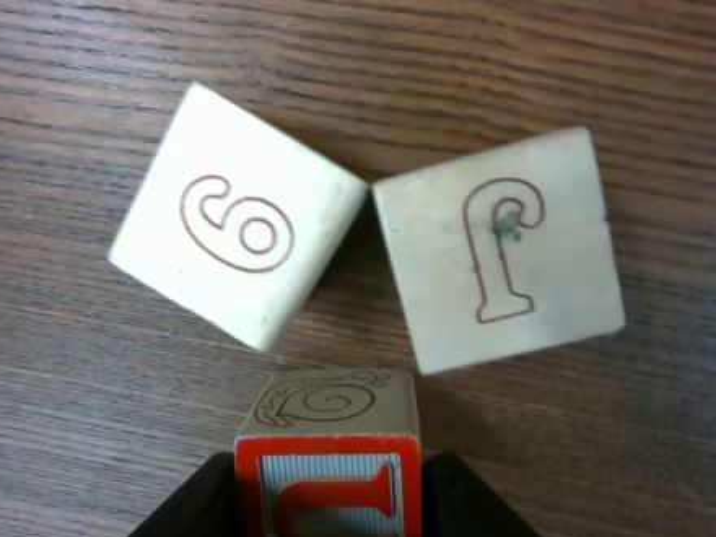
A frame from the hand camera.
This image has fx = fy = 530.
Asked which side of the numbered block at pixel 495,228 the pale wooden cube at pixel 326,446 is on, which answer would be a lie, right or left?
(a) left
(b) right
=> (b) right
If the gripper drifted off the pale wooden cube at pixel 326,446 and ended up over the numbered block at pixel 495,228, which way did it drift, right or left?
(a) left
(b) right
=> (b) right
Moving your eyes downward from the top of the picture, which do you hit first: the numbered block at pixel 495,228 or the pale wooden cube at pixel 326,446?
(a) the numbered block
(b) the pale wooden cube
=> (a) the numbered block
